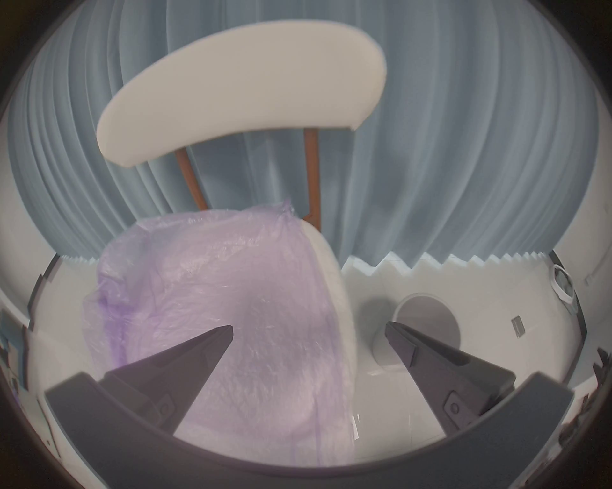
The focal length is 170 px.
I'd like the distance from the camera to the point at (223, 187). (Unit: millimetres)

419 millimetres

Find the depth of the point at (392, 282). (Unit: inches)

28.1 inches

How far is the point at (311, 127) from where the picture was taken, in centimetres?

21.7 centimetres

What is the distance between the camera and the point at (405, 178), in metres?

0.413 metres

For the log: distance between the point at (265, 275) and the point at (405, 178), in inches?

17.9 inches

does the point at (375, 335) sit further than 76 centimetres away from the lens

no

